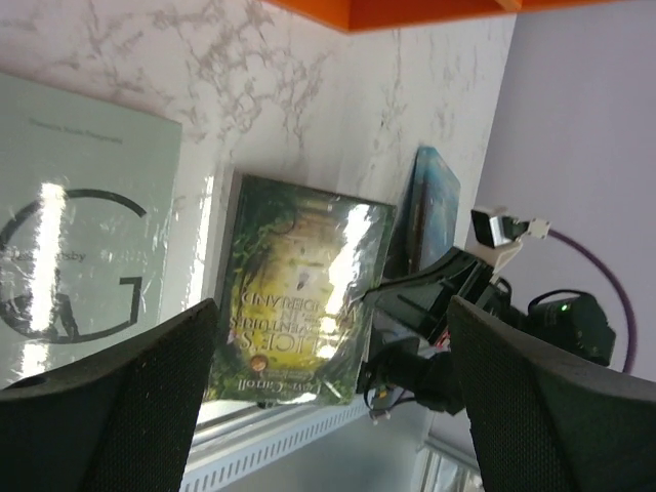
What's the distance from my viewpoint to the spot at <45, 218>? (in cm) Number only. 24.2
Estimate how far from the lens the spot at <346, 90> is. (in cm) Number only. 46.8
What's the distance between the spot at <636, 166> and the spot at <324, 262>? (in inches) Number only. 27.9
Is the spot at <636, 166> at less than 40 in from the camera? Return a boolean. True
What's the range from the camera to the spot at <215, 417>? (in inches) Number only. 16.3
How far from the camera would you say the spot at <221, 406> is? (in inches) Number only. 16.4
